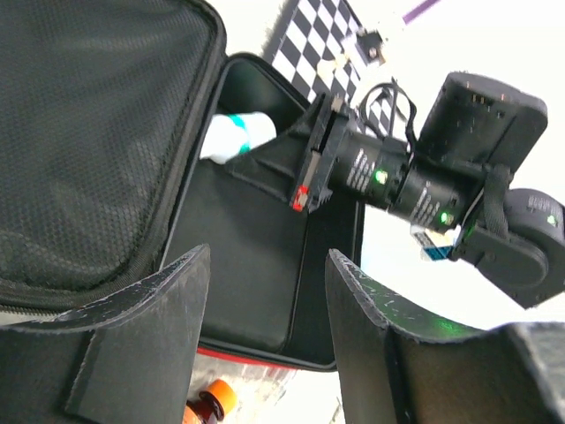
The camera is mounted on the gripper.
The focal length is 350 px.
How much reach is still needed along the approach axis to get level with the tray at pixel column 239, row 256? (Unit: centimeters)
11.7 cm
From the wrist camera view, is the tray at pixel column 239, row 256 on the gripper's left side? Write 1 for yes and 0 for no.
1
